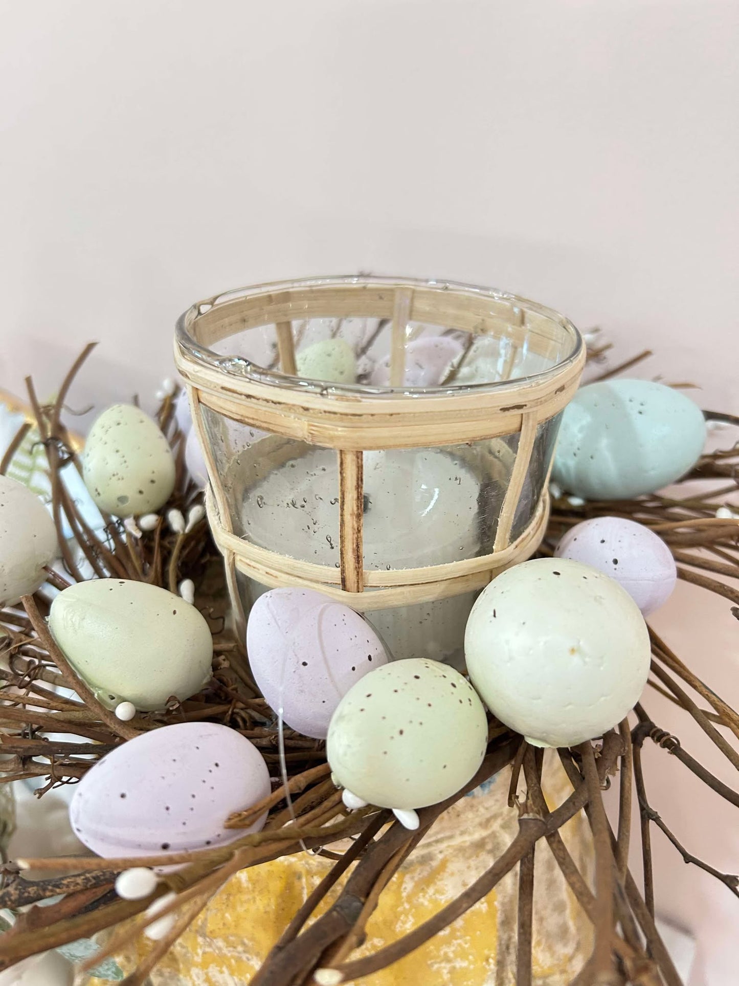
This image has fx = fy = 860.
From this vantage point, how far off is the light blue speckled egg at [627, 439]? 25.3 cm
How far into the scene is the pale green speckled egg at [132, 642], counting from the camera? 20.0 cm
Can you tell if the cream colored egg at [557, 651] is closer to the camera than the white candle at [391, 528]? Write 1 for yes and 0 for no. 1
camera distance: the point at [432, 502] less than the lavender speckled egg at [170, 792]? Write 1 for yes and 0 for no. 0
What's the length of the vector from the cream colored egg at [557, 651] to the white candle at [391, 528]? 5.4 cm
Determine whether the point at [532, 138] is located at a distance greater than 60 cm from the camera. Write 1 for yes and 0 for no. 0
